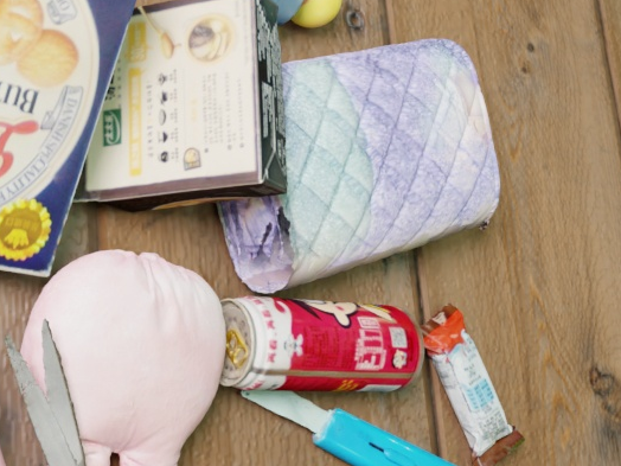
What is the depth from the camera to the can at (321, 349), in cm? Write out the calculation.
Opposite edges: (225, 343), (422, 345)
Real size across the line of sight ~ 11.8 cm
Apparent size = sqrt((422 - 225)**2 + (345 - 343)**2) = 197 px
Focal length ~ 1090 px
Distance from the camera = focal length * real size / apparent size = 1090 * 11.8 / 197 = 65.3 cm
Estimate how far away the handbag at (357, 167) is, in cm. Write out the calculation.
Opposite edges: (217, 207), (489, 123)
Real size across the line of sight ~ 18.3 cm
Apparent size = sqrt((489 - 217)**2 + (207 - 123)**2) = 285 px
Distance from the camera = focal length * real size / apparent size = 1090 * 18.3 / 285 = 70.0 cm
